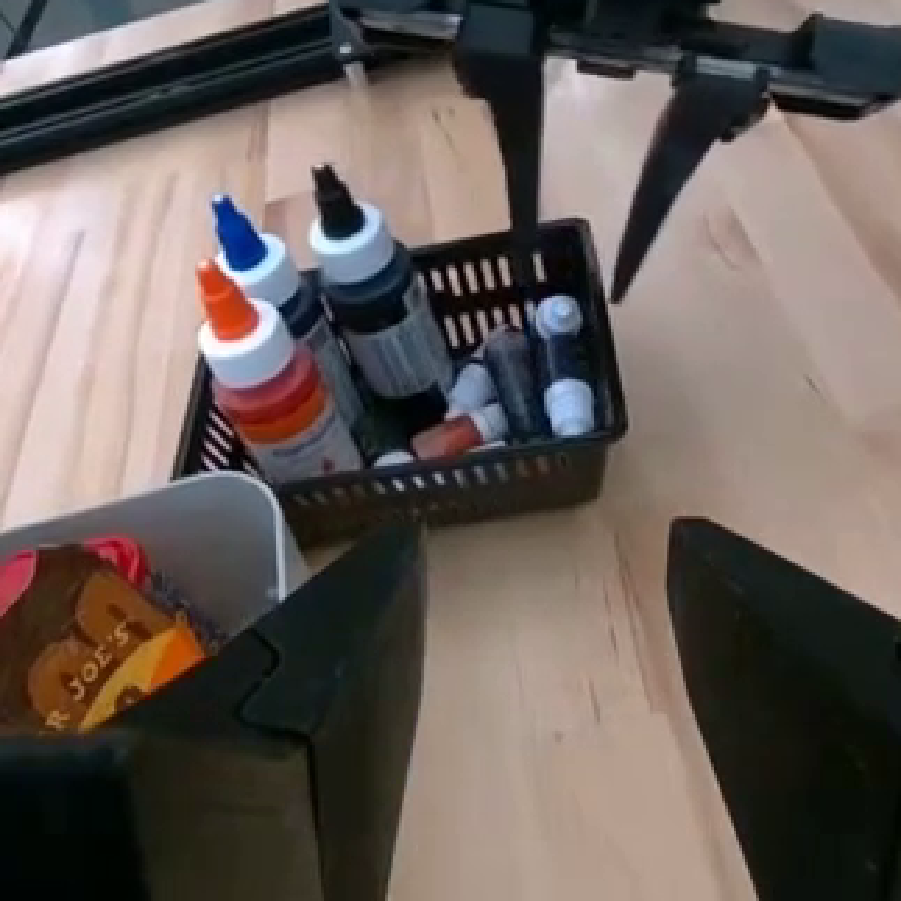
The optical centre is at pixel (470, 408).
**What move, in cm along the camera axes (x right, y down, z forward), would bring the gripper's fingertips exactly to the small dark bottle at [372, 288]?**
[-4.4, -6.0, 20.5]

